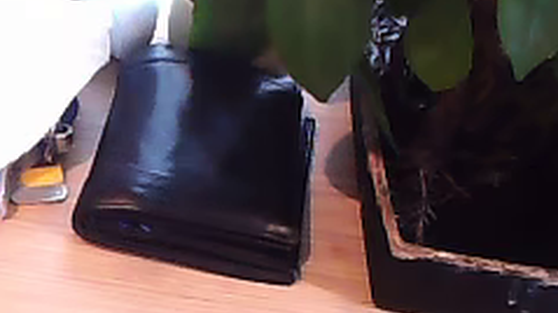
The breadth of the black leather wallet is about 9 cm.
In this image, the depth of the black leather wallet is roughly 45 cm.
